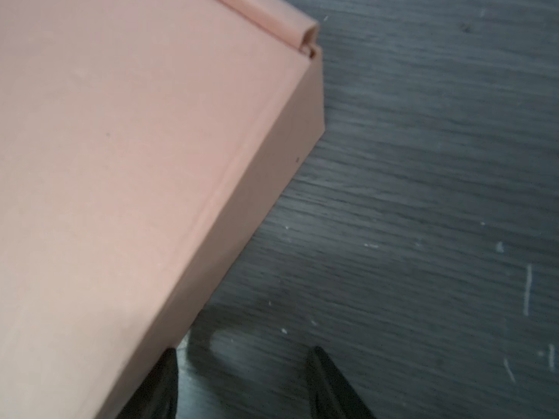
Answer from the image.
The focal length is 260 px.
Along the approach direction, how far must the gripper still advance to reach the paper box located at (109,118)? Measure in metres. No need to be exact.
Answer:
0.01 metres
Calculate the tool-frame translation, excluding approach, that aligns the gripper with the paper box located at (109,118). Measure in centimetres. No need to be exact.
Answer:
left: 4 centimetres, then up: 8 centimetres
